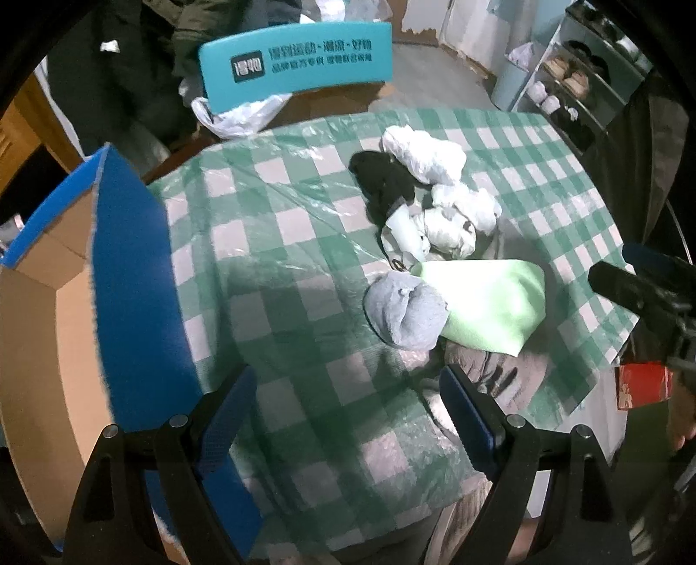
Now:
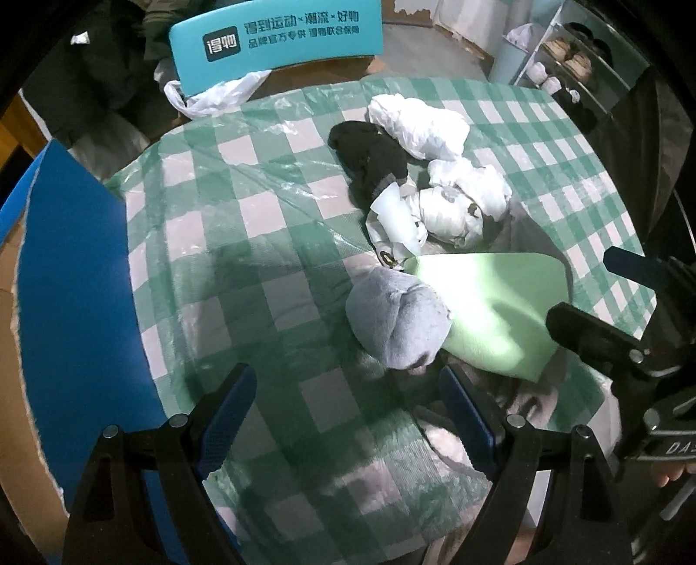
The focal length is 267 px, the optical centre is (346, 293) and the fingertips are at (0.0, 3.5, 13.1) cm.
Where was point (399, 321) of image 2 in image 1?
[408, 310]
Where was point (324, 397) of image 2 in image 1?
[346, 375]
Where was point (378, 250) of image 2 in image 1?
[390, 258]
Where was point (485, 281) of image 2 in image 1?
[477, 282]
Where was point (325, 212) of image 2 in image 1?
[347, 227]
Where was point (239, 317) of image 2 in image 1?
[277, 309]
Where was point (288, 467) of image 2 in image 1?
[313, 436]
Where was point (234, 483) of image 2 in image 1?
[264, 453]
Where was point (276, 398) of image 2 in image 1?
[306, 376]
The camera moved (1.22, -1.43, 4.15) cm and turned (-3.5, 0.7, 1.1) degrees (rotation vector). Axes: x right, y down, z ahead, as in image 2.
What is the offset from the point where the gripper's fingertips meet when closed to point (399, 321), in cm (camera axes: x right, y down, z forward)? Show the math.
Same point in image 1: (408, 310)
Lens distortion: small
With the camera's turn undone = (408, 310) rotated by (3.5, -0.7, -1.1) degrees = (405, 292)
Shift in y = 292 - 321 = -29 px
Pixels from centre = 292 - 293 = -1 px
Depth = (focal length * move down - pixels from centre * move ahead) / shift = (267 * (-1.43) - (-1) * 4.15) / (-29) = (-381.81 - (-4.15)) / (-29) = -377.66 / (-29) = 13.0 cm
Right of the camera = (x - centre x) * depth / focal length = (399 - 346) * 13.0 / 267 = 2.6 cm
Down from the camera = (y - centre y) * depth / focal length = (321 - 293) * 13.0 / 267 = 1.4 cm
From the fingertips = (right, down, depth) - fingertips = (2.6, 1.4, 13.0) - (0.0, 3.5, 13.1) = (2.6, -2.1, -0.1) cm
If I closed now, would that point be between the fingertips? no
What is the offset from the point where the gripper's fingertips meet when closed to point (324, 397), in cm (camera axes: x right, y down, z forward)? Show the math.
Same point in image 1: (346, 375)
Lens distortion: small
With the camera's turn undone = (346, 375) rotated by (3.5, -0.7, -1.1) degrees = (344, 357)
Shift in y = 357 - 397 = -40 px
Pixels from centre = 357 - 293 = 64 px
Depth = (focal length * move down - pixels from centre * move ahead) / shift = (267 * (-1.43) - 64 * 4.15) / (-40) = (-381.81 - 265.6) / (-40) = -647.41 / (-40) = 16.2 cm
Right of the camera ≈ -1.4 cm
Down from the camera ≈ 6.7 cm
From the fingertips = (right, down, depth) - fingertips = (-1.4, 6.7, 16.2) - (0.0, 3.5, 13.1) = (-1.4, 3.2, 3.1) cm
If I closed now, would that point be between the fingertips? no
